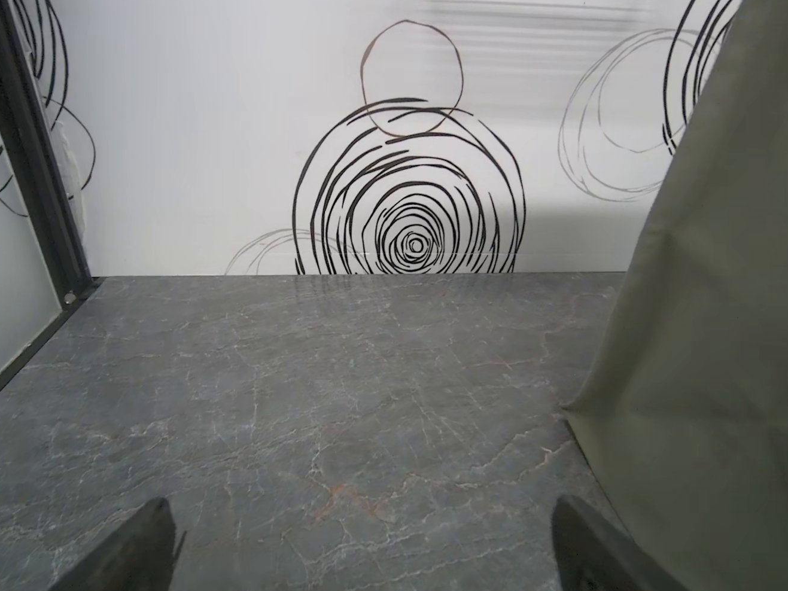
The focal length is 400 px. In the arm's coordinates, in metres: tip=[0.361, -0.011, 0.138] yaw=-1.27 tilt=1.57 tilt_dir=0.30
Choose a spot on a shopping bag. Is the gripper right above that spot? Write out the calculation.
Shopping bag: at (785, 293)
Going straight down, the gripper lands: below the image
Gap right in the image ≈ 0.175 m
Gap up in the image ≈ 0.084 m
Image right, in the arm's axes = (cos(yaw), sin(yaw)) = (cos(-1.27), sin(-1.27)) = (0.296, -0.955)
Image up, in the arm's axes = (-sin(yaw), cos(yaw)) = (0.955, 0.296)
Move = gap right * image right + gap up * image up = 0.175 * (0.296, -0.955) + 0.084 * (0.955, 0.296) = (0.132, -0.142) m
Target = tip + move = (0.361, -0.011) + (0.132, -0.142) = (0.493, -0.153) m
Length of the move = sqrt(0.132^2 + (-0.142)^2) = 0.194 m
Lined up (within 0.02 m)? 0.194 >= 0.02, so no
